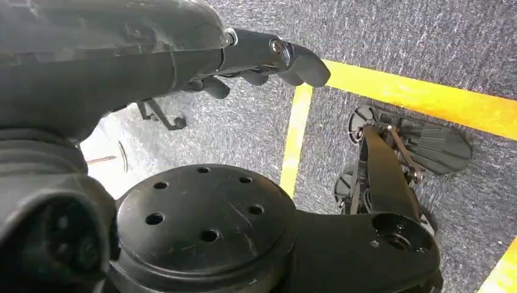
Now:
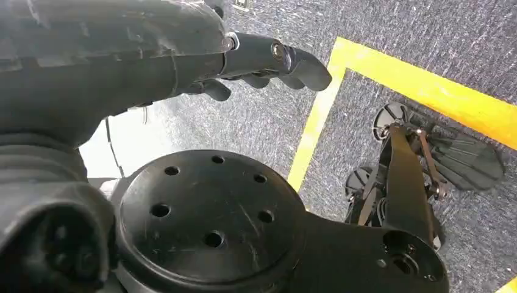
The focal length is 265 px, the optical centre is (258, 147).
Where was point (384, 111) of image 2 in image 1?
[355, 115]
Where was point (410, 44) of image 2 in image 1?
[365, 52]
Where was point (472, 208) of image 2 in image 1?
[454, 190]
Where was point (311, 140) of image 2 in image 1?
[294, 156]
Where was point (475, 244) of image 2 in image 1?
[465, 224]
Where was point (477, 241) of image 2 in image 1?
[466, 221]
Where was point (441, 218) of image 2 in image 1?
[429, 206]
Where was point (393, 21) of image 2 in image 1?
[346, 34]
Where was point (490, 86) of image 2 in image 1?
[441, 76]
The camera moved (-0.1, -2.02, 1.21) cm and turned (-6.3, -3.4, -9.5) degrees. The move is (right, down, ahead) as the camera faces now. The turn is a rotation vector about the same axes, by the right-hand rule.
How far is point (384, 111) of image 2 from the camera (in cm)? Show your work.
In image 1: (355, 115)
Lens distortion: small
Corrected for the turn = (355, 115) rotated by (6.3, 3.4, 9.5) degrees = (382, 103)
Disparity in y = 103 - 111 = -8 px, too small to triangulate
Depth by eye ≈ 60.3 cm
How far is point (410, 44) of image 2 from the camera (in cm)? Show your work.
In image 1: (365, 52)
Lens distortion: small
Corrected for the turn = (365, 52) rotated by (6.3, 3.4, 9.5) degrees = (407, 37)
Disparity in y = 37 - 44 = -7 px, too small to triangulate
Depth by eye ≈ 55.4 cm
